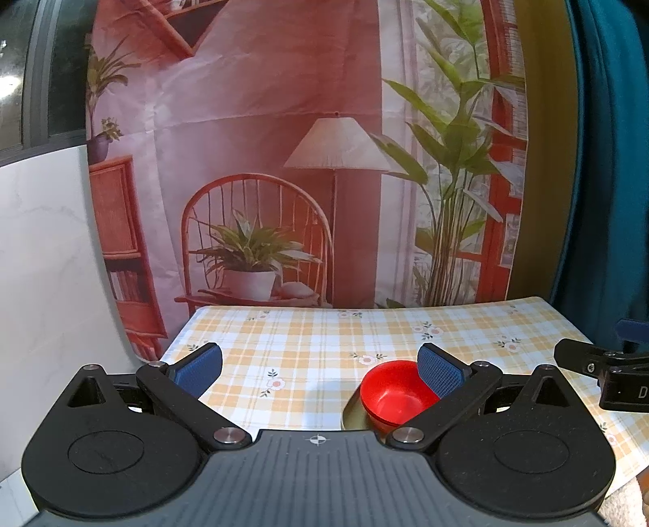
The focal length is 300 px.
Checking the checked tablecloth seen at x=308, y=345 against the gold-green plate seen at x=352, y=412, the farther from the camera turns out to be the checked tablecloth.
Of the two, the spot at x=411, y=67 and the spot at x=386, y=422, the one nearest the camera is the spot at x=386, y=422.
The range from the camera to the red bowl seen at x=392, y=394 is 0.420 m.
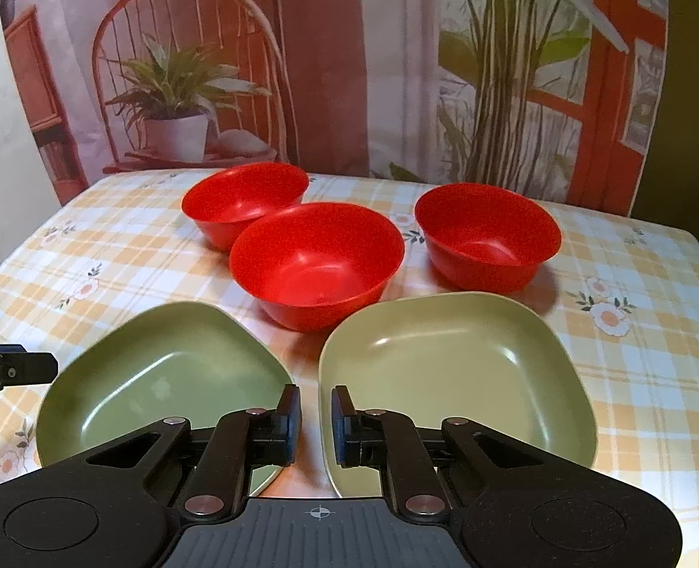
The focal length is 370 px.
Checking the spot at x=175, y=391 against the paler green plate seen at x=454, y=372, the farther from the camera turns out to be the paler green plate seen at x=454, y=372.
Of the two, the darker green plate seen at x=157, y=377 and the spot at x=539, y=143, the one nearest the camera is the darker green plate seen at x=157, y=377.
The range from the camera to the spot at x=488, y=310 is 0.240 m.
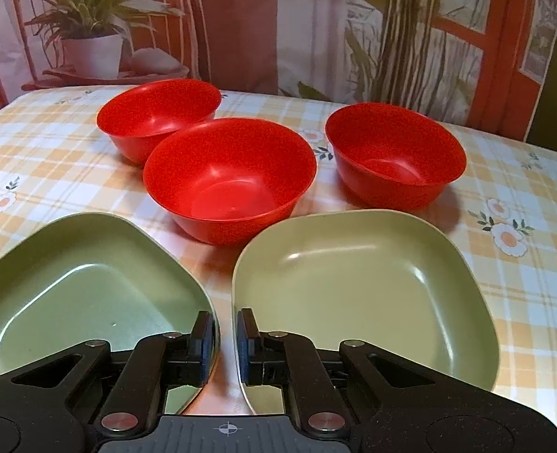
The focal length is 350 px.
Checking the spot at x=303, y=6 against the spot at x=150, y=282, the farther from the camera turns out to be the spot at x=303, y=6.
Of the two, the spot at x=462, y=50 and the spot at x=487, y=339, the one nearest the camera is the spot at x=487, y=339.
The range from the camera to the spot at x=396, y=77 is 0.454 m.
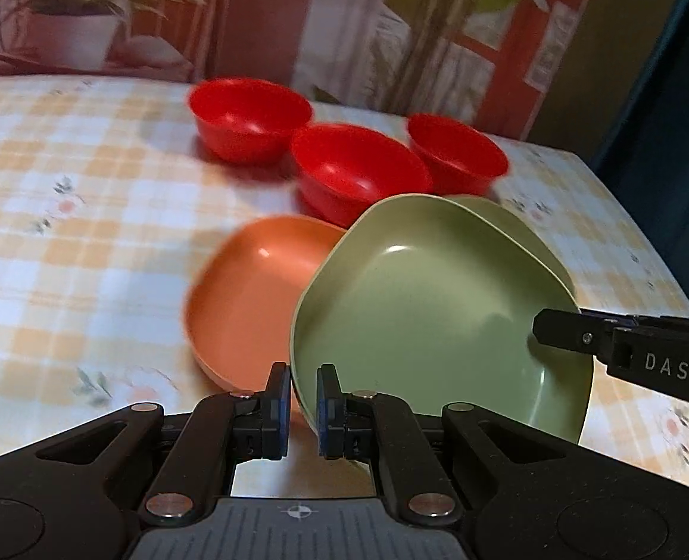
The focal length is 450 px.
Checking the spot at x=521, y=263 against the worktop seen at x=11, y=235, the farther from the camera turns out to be the worktop seen at x=11, y=235.
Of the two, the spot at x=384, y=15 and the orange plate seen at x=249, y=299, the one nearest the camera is the orange plate seen at x=249, y=299.
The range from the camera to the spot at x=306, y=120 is 0.405 m.
